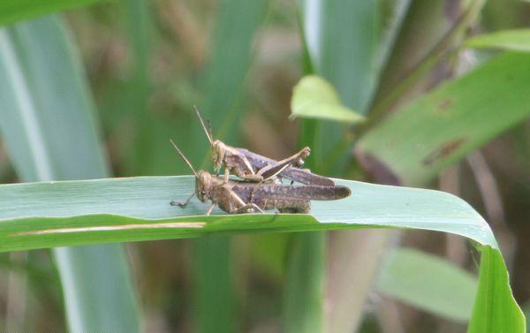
The grasshopper near x=255, y=193 is less than 20 inches from camera, true? Format: JSON
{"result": true}

How much is the distance from pixel x=362, y=213 to the grasshopper near x=255, y=193 in inches? Format: JSON
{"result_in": 1.2}

Are the camera and the small yellow-green leaf near x=320, y=102 separated by more than 20 inches? Format: JSON
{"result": false}

The small yellow-green leaf near x=320, y=102 and pixel x=473, y=78: distance in inches? Format: JSON
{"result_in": 1.3}

Which is the far one, pixel x=362, y=213 or the mating grasshopper pair near x=258, y=182? Format: JSON
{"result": "mating grasshopper pair near x=258, y=182"}

Guess how far the grasshopper on top near x=260, y=163 is from the lens. (Unit: inches) Format: JSON
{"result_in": 7.5}

Determine the distance from the grasshopper on top near x=260, y=163 to the mating grasshopper pair near x=258, y=182. (Unit: inches) Format: JSON
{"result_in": 0.3}

From the camera, how far is pixel x=281, y=171 in inches? Format: JSON
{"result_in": 7.3}

